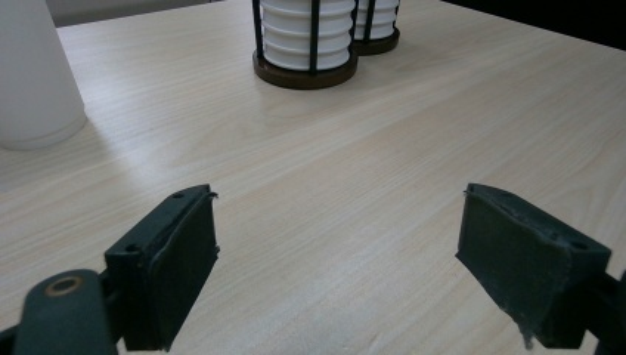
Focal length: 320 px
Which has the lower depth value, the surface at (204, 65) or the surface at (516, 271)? surface at (516, 271)
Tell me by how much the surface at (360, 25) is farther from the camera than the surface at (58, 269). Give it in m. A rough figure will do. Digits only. 0.19
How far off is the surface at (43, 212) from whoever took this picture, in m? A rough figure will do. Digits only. 0.18
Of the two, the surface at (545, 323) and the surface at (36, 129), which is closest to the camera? surface at (545, 323)
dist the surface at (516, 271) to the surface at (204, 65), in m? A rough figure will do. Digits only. 0.34
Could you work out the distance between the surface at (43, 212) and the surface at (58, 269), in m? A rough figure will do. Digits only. 0.05
